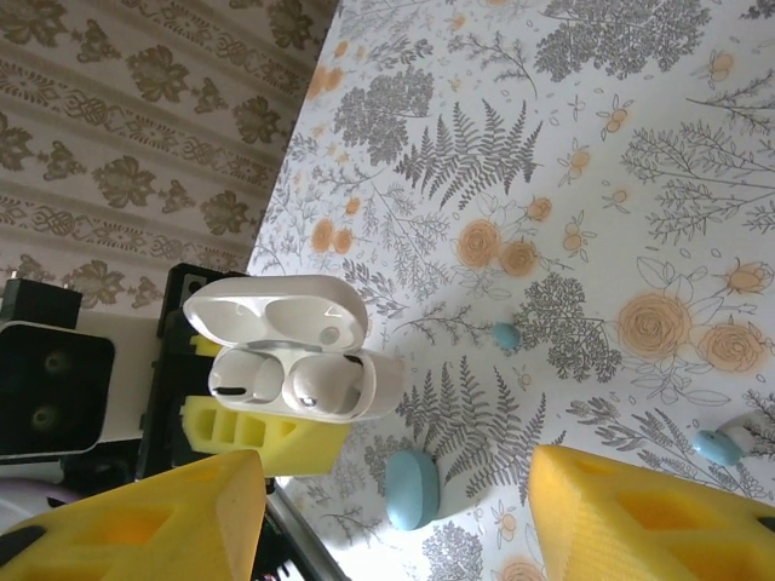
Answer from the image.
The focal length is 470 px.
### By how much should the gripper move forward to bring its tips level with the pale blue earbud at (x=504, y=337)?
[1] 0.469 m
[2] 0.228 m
2

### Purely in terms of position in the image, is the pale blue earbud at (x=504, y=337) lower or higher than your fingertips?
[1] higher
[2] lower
1

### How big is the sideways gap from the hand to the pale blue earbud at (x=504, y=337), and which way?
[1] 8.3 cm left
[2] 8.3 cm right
2

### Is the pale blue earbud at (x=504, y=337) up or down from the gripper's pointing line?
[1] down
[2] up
1

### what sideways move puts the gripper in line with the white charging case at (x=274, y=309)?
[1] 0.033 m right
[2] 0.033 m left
2

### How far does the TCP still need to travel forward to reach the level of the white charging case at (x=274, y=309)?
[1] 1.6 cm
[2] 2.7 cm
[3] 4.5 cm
3

